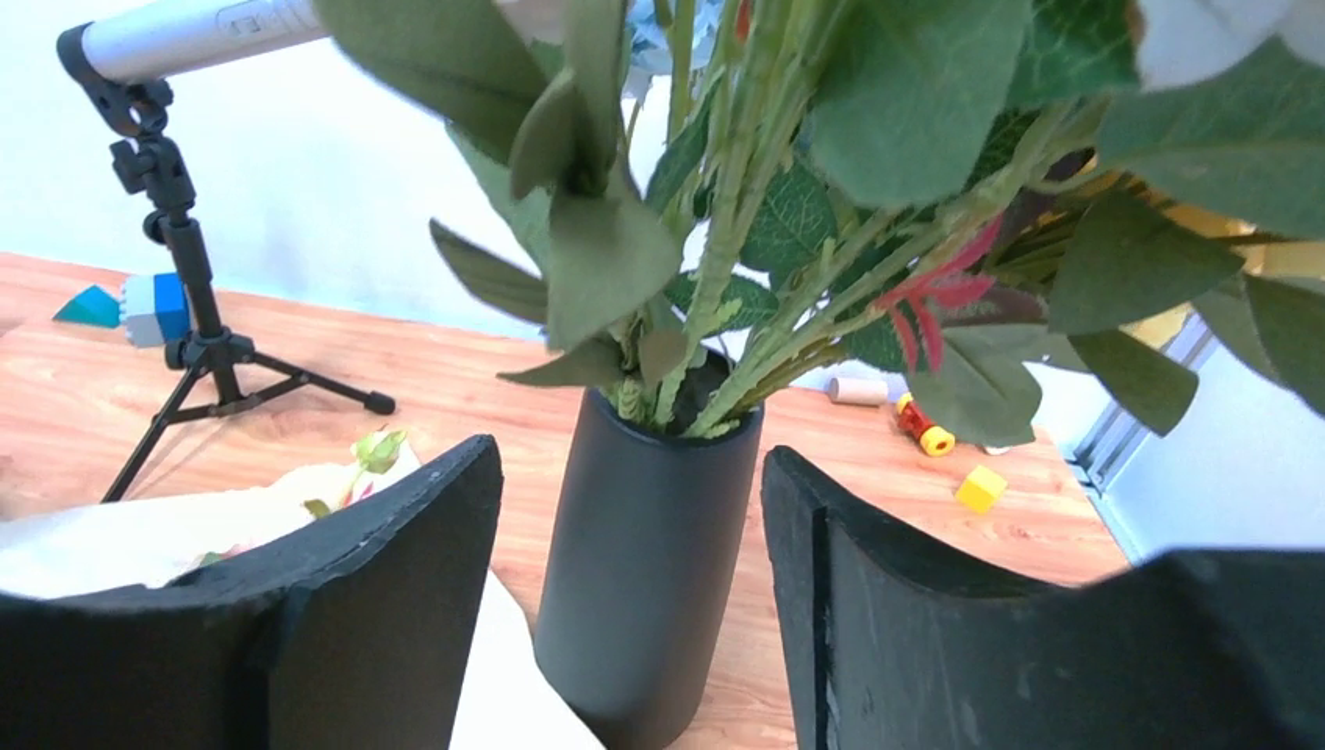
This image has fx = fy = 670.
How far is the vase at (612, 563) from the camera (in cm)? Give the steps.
True size ~ 8.4 cm
Edges: (548, 551), (729, 586)
Apparent size = sqrt((729 - 548)**2 + (586 - 551)**2) = 184 px
Distance from the camera = focal length * true size / apparent size = 670 * 8.4 / 184 = 30.6 cm
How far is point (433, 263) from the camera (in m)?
0.61
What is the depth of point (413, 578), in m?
0.10
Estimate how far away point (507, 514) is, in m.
0.47
